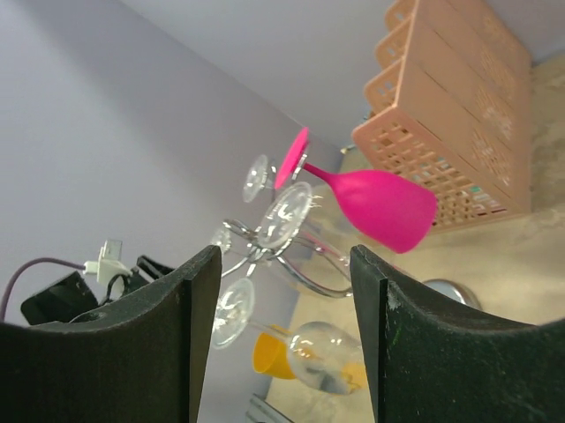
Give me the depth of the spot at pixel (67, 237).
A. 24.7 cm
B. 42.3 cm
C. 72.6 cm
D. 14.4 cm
C
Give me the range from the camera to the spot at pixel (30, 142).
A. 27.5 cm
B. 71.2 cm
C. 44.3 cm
B
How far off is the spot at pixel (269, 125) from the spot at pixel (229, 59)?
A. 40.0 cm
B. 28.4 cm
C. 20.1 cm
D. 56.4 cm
C
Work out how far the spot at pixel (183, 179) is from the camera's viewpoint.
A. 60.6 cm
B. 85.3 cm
B
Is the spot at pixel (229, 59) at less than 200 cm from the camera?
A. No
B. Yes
B
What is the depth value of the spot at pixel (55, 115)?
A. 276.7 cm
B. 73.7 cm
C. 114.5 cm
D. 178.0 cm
B
